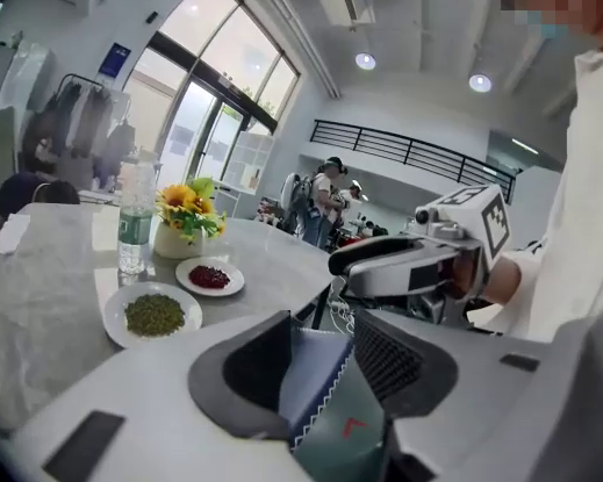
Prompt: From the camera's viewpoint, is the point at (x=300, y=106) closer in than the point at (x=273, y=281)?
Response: No

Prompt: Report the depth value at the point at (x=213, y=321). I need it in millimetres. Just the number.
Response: 281

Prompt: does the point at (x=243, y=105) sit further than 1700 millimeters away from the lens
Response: Yes

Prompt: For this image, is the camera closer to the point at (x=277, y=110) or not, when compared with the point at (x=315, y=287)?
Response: No

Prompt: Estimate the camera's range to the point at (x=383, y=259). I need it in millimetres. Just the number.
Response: 129

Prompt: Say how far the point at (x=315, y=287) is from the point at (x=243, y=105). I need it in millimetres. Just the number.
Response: 4435

